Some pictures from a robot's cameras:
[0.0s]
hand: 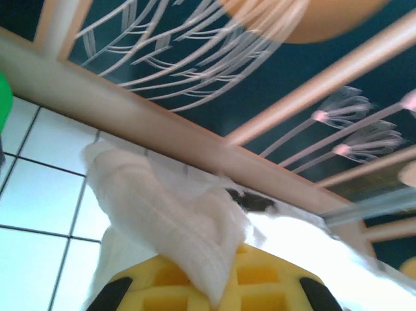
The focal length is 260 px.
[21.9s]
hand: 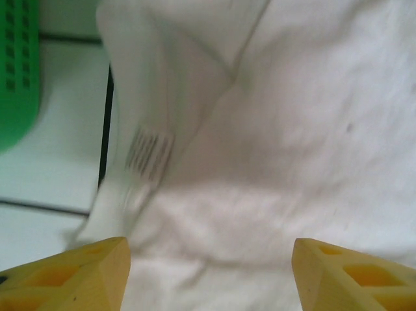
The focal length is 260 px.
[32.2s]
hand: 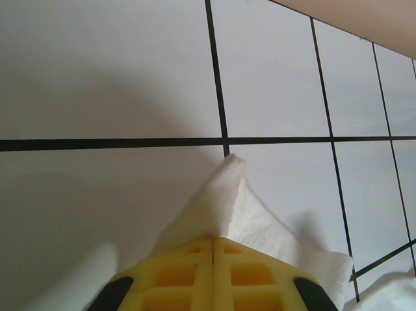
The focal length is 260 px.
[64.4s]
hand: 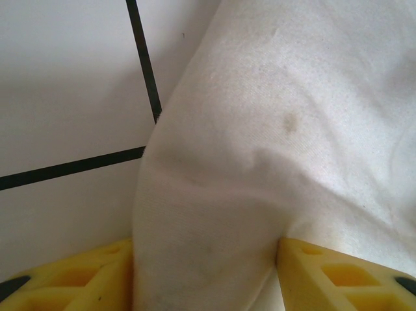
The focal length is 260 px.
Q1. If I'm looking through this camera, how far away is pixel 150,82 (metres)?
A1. 0.099 m

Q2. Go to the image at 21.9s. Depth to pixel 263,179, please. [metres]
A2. 0.140 m

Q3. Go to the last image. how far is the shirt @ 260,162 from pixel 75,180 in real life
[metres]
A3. 0.072 m

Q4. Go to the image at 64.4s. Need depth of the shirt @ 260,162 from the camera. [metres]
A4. 0.112 m

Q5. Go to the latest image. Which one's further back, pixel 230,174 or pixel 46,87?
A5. Pixel 230,174

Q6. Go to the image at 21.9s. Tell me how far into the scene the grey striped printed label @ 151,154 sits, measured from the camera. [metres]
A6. 0.145 m

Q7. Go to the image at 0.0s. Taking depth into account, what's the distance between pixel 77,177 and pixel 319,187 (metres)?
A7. 0.632 m

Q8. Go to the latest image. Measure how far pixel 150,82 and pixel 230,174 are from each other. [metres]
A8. 0.048 m

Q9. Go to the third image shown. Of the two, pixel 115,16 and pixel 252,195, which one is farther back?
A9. Pixel 252,195

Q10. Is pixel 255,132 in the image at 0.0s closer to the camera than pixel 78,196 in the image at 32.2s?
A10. No

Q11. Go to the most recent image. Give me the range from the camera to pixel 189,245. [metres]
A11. 0.094 m

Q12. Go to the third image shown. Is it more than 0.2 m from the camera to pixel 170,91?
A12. No

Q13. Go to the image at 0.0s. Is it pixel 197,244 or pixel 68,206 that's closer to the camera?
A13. Pixel 197,244

